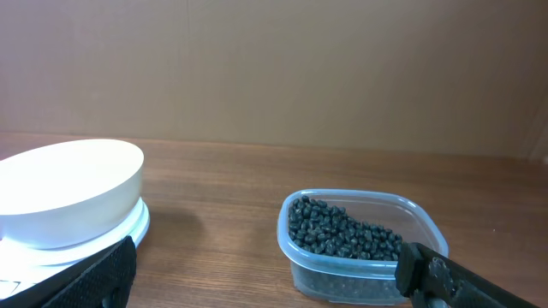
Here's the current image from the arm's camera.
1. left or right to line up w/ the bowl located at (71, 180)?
left
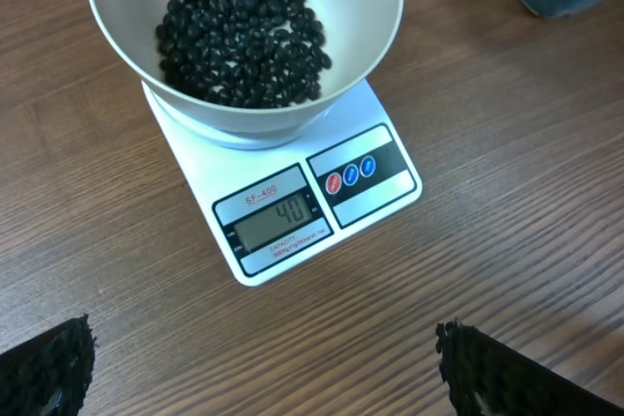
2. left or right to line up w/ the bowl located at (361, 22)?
right
